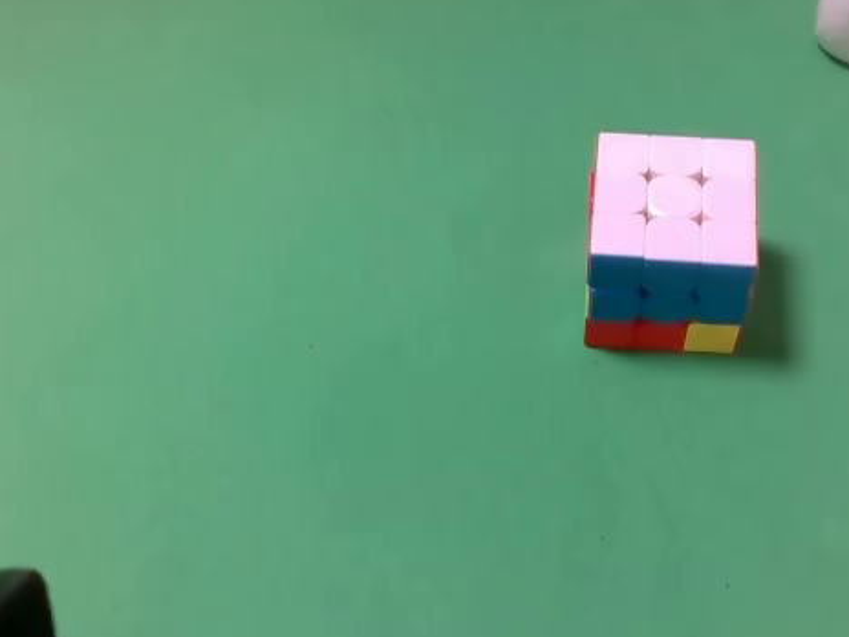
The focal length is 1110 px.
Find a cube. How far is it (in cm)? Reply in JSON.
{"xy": [672, 196], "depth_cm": 38.2}
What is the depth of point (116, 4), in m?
0.526
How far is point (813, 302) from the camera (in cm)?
42.0
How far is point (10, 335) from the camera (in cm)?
42.7
